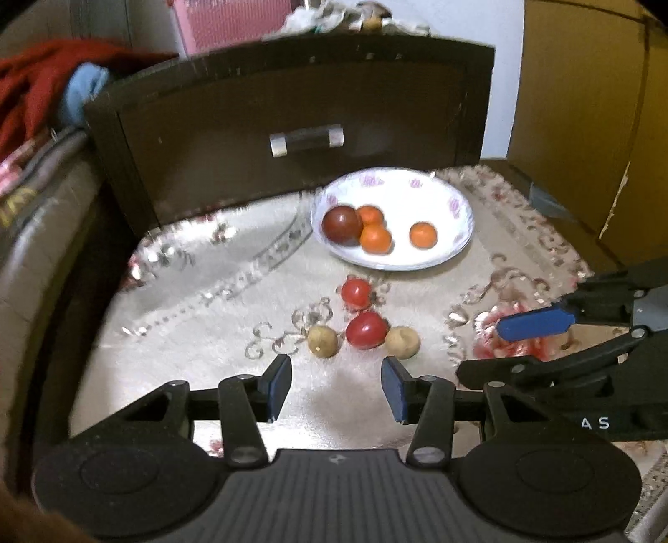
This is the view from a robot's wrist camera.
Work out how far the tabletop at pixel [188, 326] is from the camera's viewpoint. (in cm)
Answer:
It's about 28.2 centimeters away.
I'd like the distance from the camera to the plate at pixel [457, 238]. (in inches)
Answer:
I'd estimate 12.2 inches.
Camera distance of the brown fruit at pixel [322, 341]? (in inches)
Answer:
That's 9.8 inches.
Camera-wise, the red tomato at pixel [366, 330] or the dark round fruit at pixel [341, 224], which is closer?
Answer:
Looks like the red tomato.
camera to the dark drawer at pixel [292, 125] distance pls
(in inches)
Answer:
It's roughly 13.3 inches from the lens.
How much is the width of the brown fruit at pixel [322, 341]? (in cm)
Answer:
That'd be about 2.5 centimeters.
